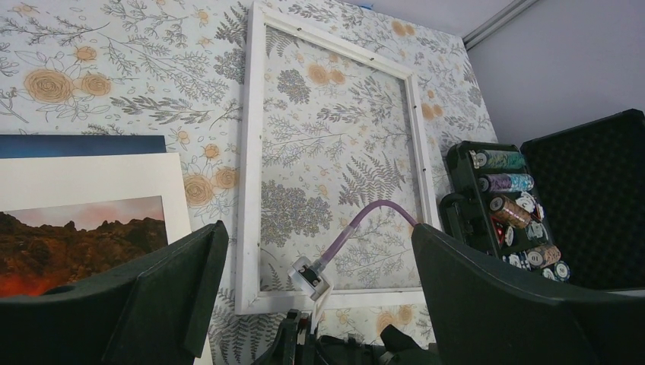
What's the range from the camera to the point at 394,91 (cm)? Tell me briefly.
Close to 64.5 cm.
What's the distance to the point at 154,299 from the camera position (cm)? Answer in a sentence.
That's 8.5 cm.
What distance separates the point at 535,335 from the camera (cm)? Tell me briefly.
Around 6.4 cm.
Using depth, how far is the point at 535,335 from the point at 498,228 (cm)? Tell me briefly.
61.6 cm
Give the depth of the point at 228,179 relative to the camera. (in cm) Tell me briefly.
About 41.4 cm.
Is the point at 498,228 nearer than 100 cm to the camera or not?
yep
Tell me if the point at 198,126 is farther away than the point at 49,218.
yep
